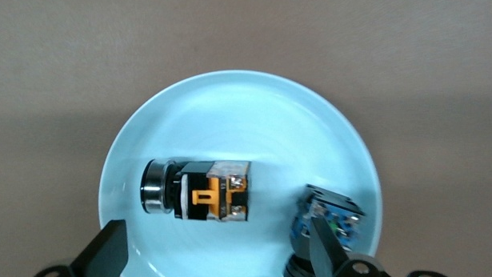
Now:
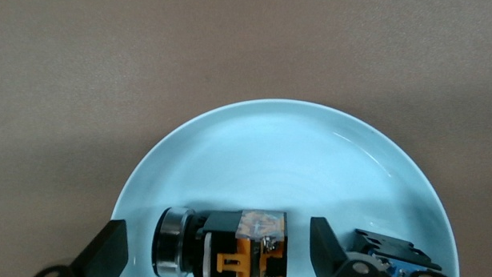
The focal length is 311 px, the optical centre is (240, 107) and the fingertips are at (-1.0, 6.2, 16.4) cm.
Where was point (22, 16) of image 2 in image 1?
out of view
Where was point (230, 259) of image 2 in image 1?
[202, 194]
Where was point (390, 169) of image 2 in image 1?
[337, 137]
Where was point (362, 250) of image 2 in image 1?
[308, 200]
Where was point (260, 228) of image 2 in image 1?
[228, 171]
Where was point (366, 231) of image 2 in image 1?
[314, 186]
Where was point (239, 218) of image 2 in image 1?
[211, 165]
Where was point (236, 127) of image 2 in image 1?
[215, 92]
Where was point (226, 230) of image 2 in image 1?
[199, 172]
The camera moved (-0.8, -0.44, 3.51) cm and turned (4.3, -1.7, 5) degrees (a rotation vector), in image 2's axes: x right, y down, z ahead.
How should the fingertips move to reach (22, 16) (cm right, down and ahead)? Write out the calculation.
Same point in image 1: out of view, so can't triangulate
Estimated depth ≈ 19.5 cm
Right of the camera ≈ -13.8 cm
Down from the camera ≈ -5.8 cm
From the fingertips = (right, down, depth) − fingertips = (-13.8, -5.8, 19.5) − (-1.0, 6.2, 16.4) = (-12.8, -12.0, 3.1) cm
Between the fingers? no
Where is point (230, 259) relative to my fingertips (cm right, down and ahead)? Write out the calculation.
Same point in image 1: (202, 194)
Lens distortion: small
Without the rotation = (202, 194) rotated by (-4.3, 1.7, -5) degrees = (219, 222)
Disparity in y = 222 − 259 = -37 px
Pixels from centre = 222 − 107 = 115 px
Depth = (focal length × move down − pixels from centre × move ahead) ÷ disparity = (311 × (-0.44) − 115 × 3.51) ÷ (-37) = (-136.84 − 403.65) ÷ (-37) = -540.49 ÷ (-37) = 14.6 cm
Right of the camera = (x − centre x) × depth ÷ focal length = (230 − 240) × 14.6 ÷ 311 = -0.5 cm
Down from the camera = (y − centre y) × depth ÷ focal length = (259 − 107) × 14.6 ÷ 311 = 7.1 cm
From the fingertips = (right, down, depth) − fingertips = (-0.5, 7.1, 14.6) − (-1.0, 6.2, 16.4) = (0.5, 0.9, -1.8) cm
Between the fingers? yes
